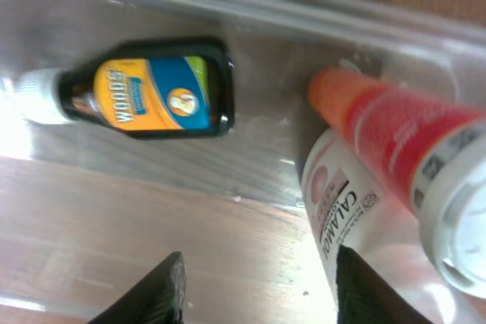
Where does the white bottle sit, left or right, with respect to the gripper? right
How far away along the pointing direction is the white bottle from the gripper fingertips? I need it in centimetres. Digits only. 1.9
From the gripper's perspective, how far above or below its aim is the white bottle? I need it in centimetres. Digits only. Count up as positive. +0.6
